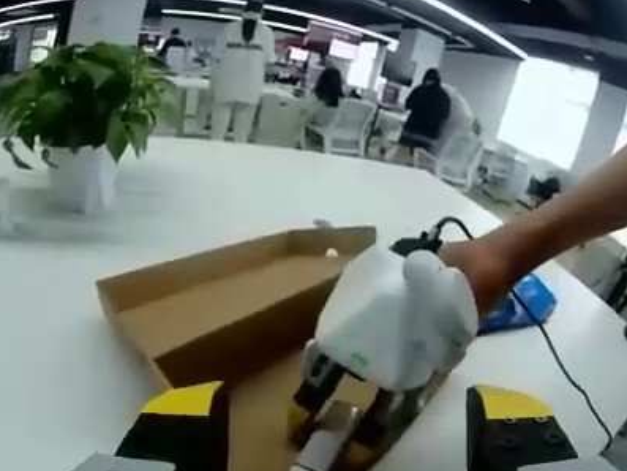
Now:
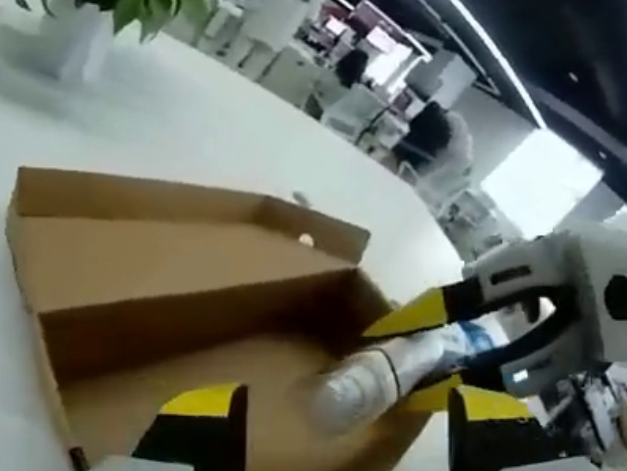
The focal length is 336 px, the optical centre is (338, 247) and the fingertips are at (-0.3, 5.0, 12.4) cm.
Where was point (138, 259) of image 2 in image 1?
[209, 307]
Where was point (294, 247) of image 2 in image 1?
[324, 261]
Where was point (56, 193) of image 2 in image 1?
[129, 291]
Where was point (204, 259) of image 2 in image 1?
[256, 291]
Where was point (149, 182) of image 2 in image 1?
[195, 256]
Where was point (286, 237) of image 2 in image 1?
[316, 256]
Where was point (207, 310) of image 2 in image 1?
[270, 323]
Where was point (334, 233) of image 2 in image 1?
[349, 239]
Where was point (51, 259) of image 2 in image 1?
[149, 327]
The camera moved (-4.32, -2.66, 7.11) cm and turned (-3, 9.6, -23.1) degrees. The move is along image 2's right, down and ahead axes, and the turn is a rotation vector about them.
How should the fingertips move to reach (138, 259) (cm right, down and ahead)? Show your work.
In image 1: (209, 307)
Lens distortion: noticeable, but triangulation still works here
Corrected for the turn = (209, 307) rotated by (3, -9.6, 23.1) degrees = (130, 222)
Shift in y = 222 − 259 = -37 px
Pixels from centre = 222 − 247 = -25 px
Depth = (focal length × move down − pixels from centre × move ahead) ÷ shift = (336 × (-2.66) − (-25) × 7.11) ÷ (-37) = (-893.76 − (-177.75)) ÷ (-37) = -716.01 ÷ (-37) = 19.4 cm
Right of the camera ≈ -13.3 cm
Down from the camera ≈ 0.9 cm
From the fingertips = (right, down, depth) − fingertips = (-13.3, 0.9, 19.4) − (-0.3, 5.0, 12.4) = (-13.0, -4.1, 7.0) cm
Would closing now pinch that exact spot? no
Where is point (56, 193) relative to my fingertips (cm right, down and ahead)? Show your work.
In image 1: (129, 291)
Lens distortion: too large to triangulate
Depth by eye ≈ 19.8 cm
Right of the camera ≈ -23.1 cm
Down from the camera ≈ -4.4 cm
From the fingertips = (right, down, depth) − fingertips = (-23.1, -4.4, 19.8) − (-0.3, 5.0, 12.4) = (-22.8, -9.4, 7.4) cm
Would closing now pinch that exact spot? no
